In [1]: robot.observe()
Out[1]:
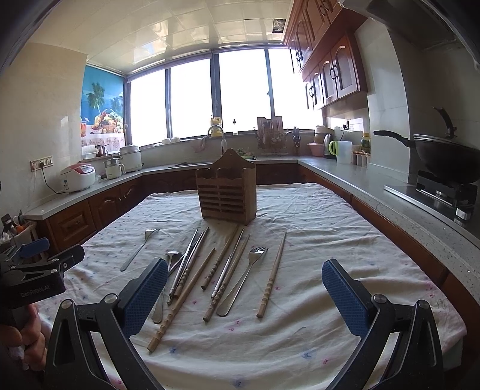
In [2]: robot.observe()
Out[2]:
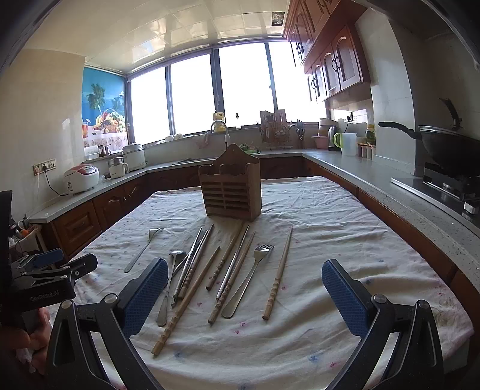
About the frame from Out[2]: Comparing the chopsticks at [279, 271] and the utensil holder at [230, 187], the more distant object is the utensil holder.
